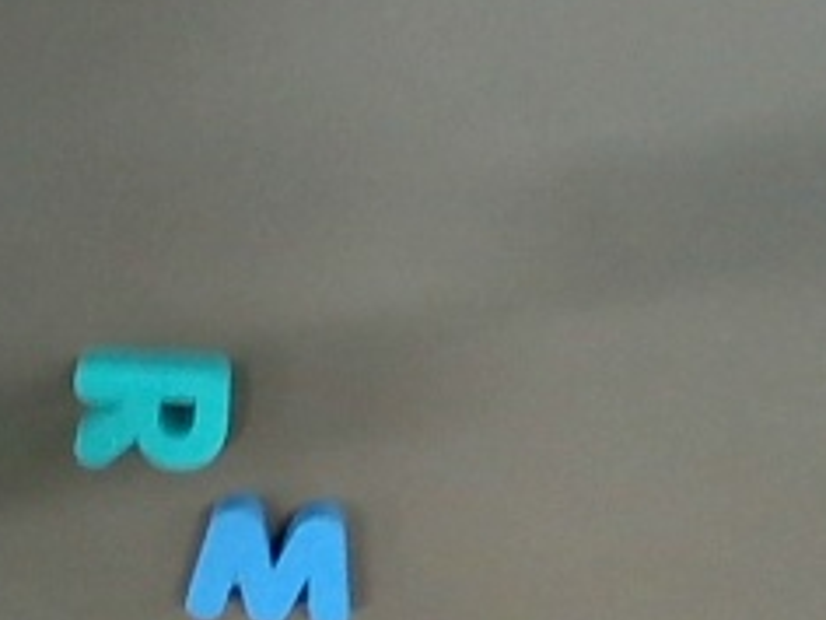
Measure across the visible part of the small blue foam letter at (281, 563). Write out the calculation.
Actual span ≈ 3.4 cm
Opposite edges: (202, 560), (349, 566)
Span in pixels = √((349 - 202)² + (566 - 560)²) = 147 px
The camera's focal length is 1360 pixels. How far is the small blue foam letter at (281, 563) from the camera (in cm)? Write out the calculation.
Depth = focal length × actual span / span in pixels = 1360 × 3.4 / 147 = 31.5 cm
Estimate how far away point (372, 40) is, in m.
0.28
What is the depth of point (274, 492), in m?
0.32
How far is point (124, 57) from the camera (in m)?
0.28
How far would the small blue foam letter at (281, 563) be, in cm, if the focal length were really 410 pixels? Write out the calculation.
Depth = focal length × actual span / span in pixels = 410 × 3.4 / 147 = 9.5 cm
